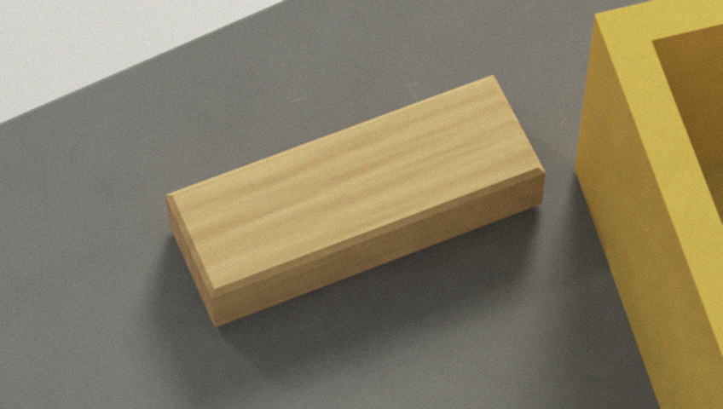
> What is the Euclidean distance between the spot at pixel 318,272 and the block located at 355,199?
around 2.1 centimetres
> Estimate, in the real 3D scene, the distance from the spot at pixel 714,5 to the spot at pixel 222,267.
around 14.0 centimetres
> the camera and the block located at 355,199 less than 30 centimetres apart? (yes/no)
no
> depth of the spot at pixel 444,292
around 68.4 centimetres
